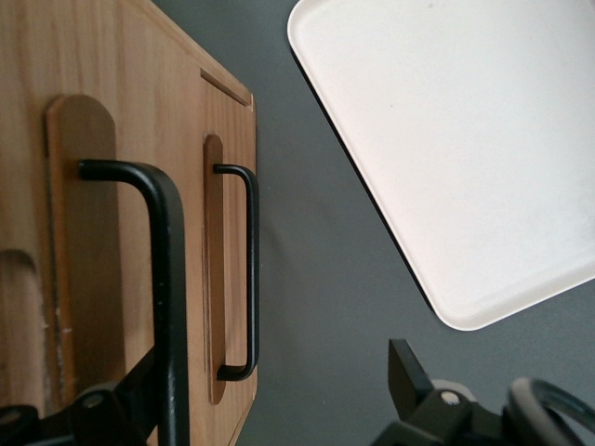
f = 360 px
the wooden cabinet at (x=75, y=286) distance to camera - 11.9 cm.
